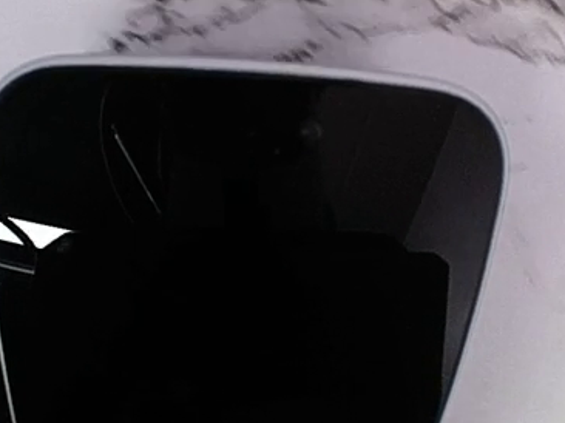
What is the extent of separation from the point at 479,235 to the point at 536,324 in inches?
1.35

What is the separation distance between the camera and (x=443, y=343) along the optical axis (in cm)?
9.4

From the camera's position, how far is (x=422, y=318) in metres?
0.092

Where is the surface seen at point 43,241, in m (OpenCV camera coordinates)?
(-0.044, 0.005, 0.091)

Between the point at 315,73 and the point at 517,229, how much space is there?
0.055 metres

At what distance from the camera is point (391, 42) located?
9.7 centimetres

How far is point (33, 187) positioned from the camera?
90 mm

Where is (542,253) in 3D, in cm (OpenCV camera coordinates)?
(5.7, 0.9, 10.6)

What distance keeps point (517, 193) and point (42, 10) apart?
0.335 ft

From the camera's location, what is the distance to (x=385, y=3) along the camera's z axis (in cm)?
9.6

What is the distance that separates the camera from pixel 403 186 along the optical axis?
8.9 centimetres

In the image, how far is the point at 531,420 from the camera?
113 millimetres

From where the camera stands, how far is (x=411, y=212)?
8.9 cm

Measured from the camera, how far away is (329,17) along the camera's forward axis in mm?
96

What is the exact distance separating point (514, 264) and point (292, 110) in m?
0.059

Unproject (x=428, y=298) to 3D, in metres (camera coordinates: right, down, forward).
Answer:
(0.026, 0.015, 0.092)

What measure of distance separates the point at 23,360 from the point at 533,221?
10.7 centimetres
